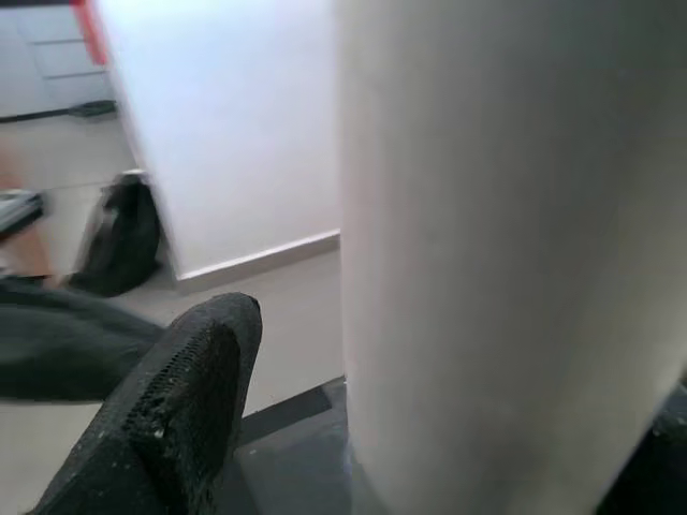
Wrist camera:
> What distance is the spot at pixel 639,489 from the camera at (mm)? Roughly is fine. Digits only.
63
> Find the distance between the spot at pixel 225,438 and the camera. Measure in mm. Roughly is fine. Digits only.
74
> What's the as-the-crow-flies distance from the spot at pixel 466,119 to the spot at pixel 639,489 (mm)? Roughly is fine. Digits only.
62
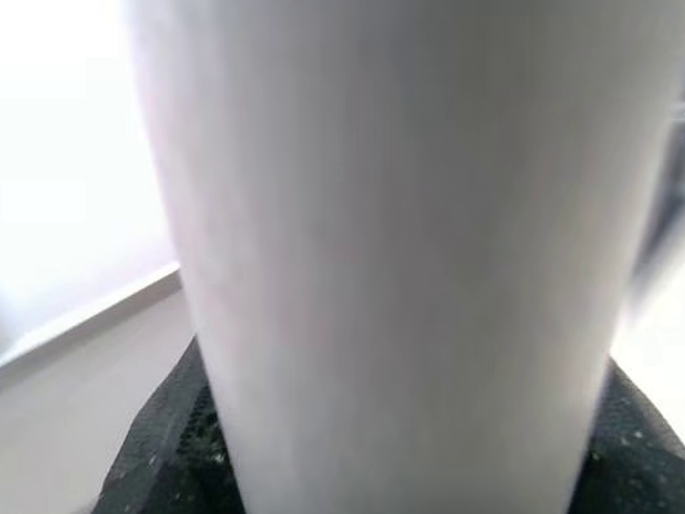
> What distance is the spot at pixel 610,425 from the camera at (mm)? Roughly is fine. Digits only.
62
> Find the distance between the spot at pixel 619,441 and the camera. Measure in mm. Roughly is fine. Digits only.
61
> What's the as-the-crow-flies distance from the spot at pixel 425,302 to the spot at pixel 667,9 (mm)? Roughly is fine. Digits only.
34
